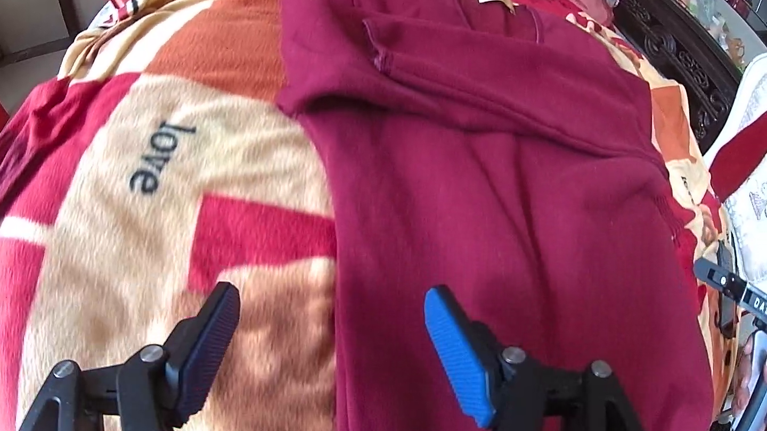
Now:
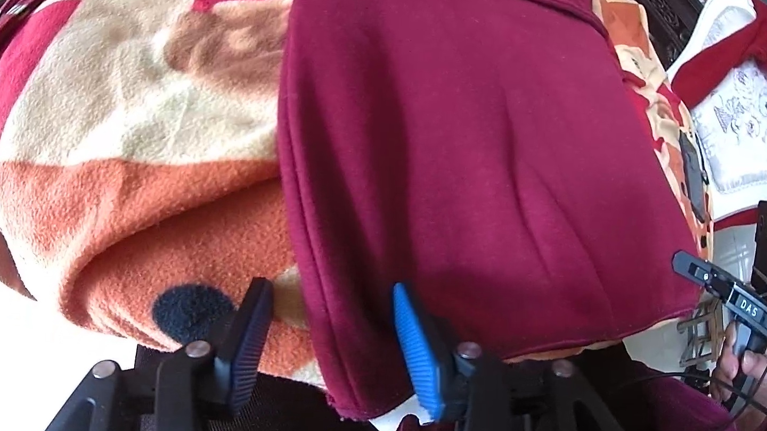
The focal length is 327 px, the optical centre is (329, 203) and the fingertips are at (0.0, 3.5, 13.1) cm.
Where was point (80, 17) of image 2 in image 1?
[49, 285]
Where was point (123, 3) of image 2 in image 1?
[98, 266]
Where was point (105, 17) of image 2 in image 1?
[80, 291]
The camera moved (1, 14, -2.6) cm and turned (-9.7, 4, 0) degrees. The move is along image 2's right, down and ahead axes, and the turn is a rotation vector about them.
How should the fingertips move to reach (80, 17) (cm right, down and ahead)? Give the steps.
Match in image 1: (49, 285)
Lens distortion: too large to triangulate
Depth: about 13.6 cm
Right of the camera: about -15.8 cm
Down from the camera: about -11.8 cm
Offset = (right, down, depth) - fingertips = (-15.8, -11.8, 13.6) - (0.0, 3.5, 13.1) = (-15.8, -15.3, 0.5) cm
Is that point where the fingertips would close? no
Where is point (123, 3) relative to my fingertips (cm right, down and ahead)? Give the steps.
Match in image 1: (98, 266)
Lens distortion: too large to triangulate
Depth: about 15.2 cm
Right of the camera: about -13.4 cm
Down from the camera: about -13.0 cm
Offset = (right, down, depth) - fingertips = (-13.4, -13.0, 15.2) - (0.0, 3.5, 13.1) = (-13.4, -16.5, 2.1) cm
Is that point where the fingertips would close? no
